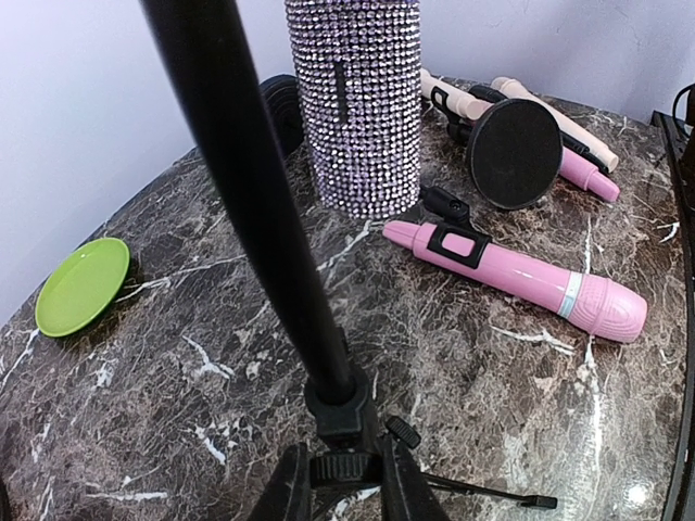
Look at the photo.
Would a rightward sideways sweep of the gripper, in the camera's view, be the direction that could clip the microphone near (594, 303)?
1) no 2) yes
2
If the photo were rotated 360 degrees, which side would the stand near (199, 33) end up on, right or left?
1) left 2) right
1
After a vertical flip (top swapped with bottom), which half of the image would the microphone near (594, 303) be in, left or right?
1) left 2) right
2
